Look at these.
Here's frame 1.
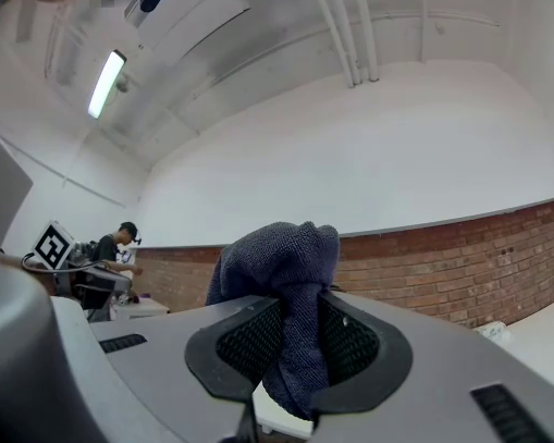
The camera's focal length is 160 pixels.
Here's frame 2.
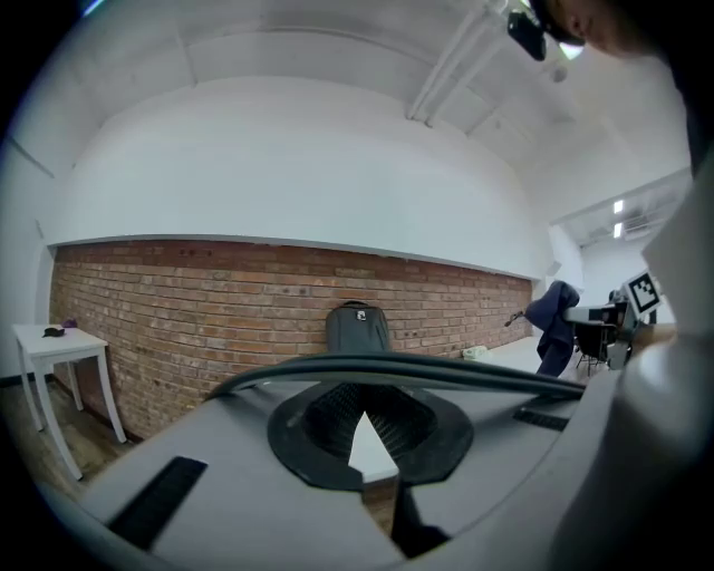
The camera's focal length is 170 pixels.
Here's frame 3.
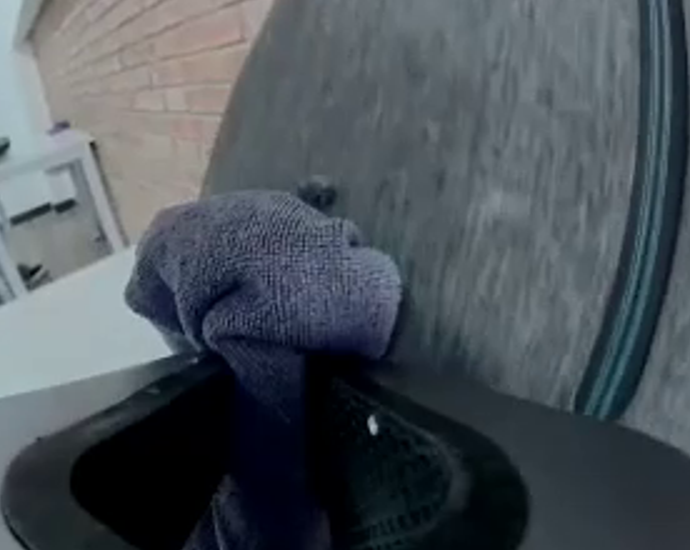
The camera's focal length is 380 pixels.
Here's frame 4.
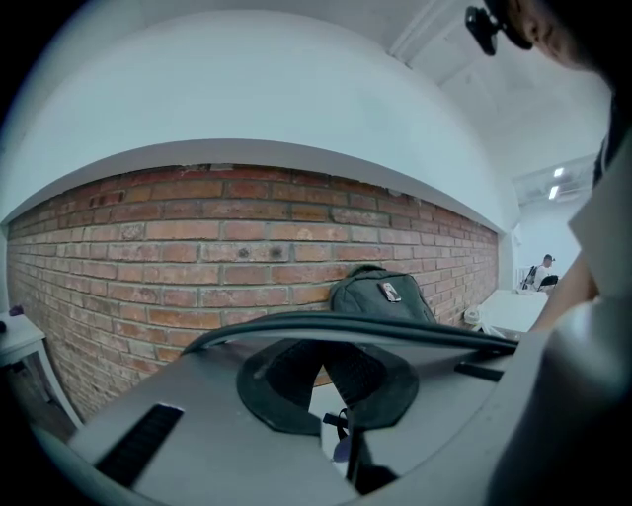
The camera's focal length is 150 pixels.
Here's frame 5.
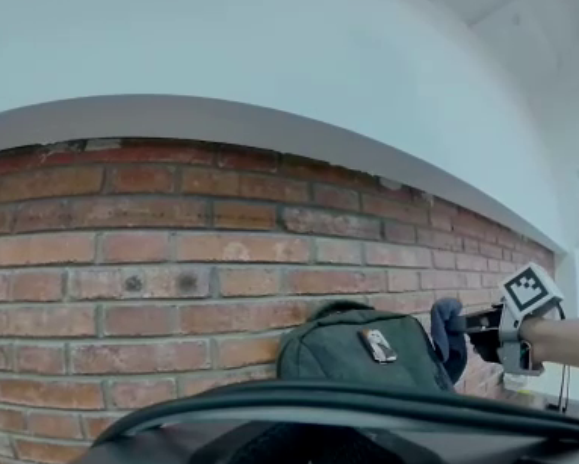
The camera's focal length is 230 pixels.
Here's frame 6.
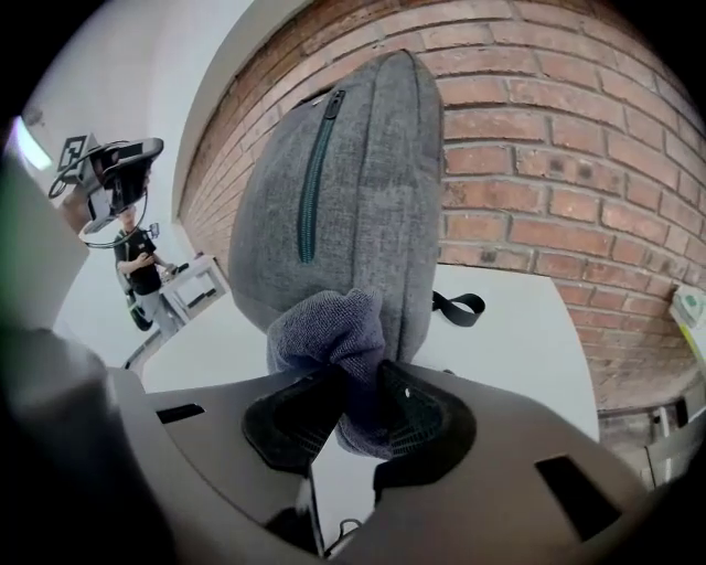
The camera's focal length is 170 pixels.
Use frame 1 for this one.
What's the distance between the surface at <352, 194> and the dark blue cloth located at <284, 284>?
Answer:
86.3 centimeters.
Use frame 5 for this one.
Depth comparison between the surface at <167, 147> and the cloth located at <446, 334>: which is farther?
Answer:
The surface at <167, 147>.
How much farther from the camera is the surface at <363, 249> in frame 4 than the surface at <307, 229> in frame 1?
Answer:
37.1 centimeters.
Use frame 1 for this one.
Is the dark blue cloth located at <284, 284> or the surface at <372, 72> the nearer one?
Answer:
The dark blue cloth located at <284, 284>.
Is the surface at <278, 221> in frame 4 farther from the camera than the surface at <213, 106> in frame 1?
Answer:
No.
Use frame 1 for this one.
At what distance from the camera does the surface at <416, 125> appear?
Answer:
73.1 centimeters.
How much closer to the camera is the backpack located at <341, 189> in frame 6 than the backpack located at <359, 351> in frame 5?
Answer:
17.6 centimeters.
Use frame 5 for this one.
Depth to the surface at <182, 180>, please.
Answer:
38.1 centimeters.
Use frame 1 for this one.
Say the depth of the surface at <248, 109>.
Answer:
175.5 centimeters.
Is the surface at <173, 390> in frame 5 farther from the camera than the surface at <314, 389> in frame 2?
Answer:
Yes.
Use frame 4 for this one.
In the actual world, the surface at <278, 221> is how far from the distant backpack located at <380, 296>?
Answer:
32.9 centimeters.
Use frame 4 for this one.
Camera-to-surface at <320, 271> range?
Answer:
42.2 centimeters.
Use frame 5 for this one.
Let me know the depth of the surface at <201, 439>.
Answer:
5.8 centimeters.
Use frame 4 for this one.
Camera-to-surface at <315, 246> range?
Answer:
42.2 centimeters.
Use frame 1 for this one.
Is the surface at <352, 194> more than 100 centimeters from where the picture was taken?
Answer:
No.
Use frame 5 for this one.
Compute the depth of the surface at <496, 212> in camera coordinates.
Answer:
59.8 centimeters.
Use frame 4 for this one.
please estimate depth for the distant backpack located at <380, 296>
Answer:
34.6 centimeters.
